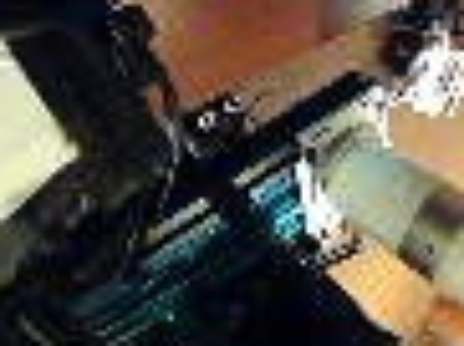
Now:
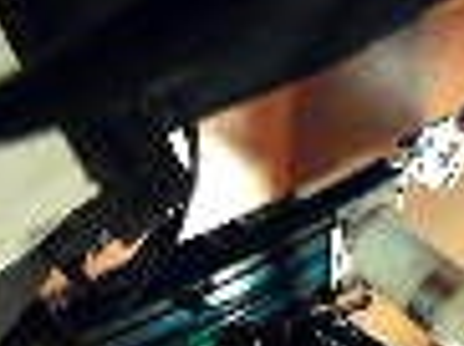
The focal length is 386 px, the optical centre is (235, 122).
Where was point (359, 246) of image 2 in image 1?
[334, 177]
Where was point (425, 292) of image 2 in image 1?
[423, 224]
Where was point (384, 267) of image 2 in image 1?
[371, 191]
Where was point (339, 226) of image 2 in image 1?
[305, 157]
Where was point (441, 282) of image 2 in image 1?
[441, 210]
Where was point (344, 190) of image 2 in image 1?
[307, 111]
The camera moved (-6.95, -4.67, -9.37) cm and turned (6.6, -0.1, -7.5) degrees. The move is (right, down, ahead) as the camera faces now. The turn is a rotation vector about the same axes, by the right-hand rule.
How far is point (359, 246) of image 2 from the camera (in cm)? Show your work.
Match in image 1: (334, 177)
Lens distortion: too large to triangulate
Estimated depth: about 49.1 cm
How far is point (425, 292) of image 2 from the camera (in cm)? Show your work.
Match in image 1: (423, 224)
Lens distortion: too large to triangulate
Estimated depth: about 40.3 cm
